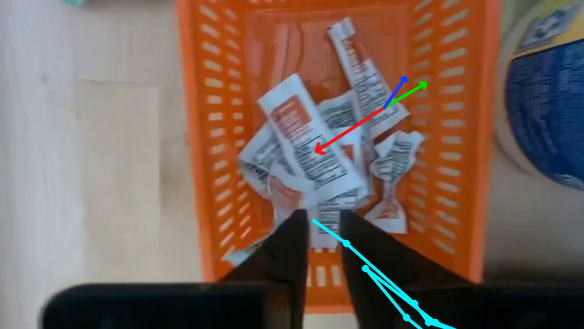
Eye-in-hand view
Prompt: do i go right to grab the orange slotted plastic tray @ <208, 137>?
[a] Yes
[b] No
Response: [b] No

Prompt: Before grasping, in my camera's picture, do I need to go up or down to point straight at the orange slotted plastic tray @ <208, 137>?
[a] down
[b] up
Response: [b] up

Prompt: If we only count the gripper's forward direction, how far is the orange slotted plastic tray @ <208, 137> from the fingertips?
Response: 1.9 centimetres

